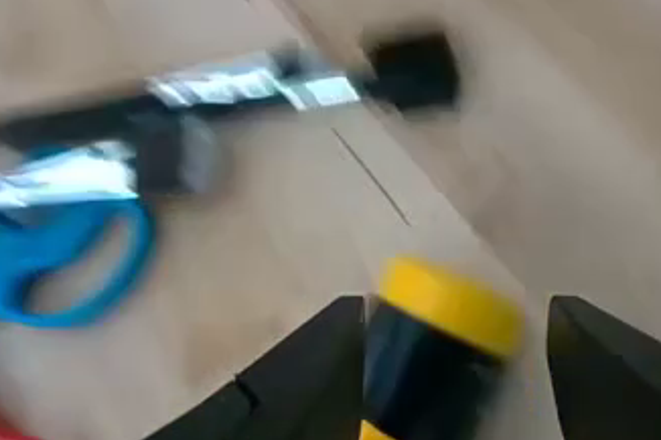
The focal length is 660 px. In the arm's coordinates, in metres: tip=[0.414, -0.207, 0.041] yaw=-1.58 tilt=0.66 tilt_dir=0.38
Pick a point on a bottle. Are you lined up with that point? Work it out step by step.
Bottle: at (426, 384)
Going straight down, the gripper lands at: (490, 332)
Offset right in the image ≈ -0.013 m
Offset up in the image ≈ -0.010 m
Image right, in the arm's axes = (cos(yaw), sin(yaw)) = (cos(-1.58), sin(-1.58)) = (-0.009, -1.000)
Image up, in the arm's axes = (-sin(yaw), cos(yaw)) = (1.000, -0.009)
Move = offset right × image right + offset up × image up = -0.013 × (-0.009, -1.000) + (-0.010) × (1.000, -0.009) = (-0.010, 0.013) m
New position = tip + move = (0.414, -0.207) + (-0.010, 0.013) = (0.404, -0.194) m
Length of the move = √((-0.010)² + 0.013²) = 0.016 m
Lined up (within 0.02 m)? 0.016 < 0.02, so yes
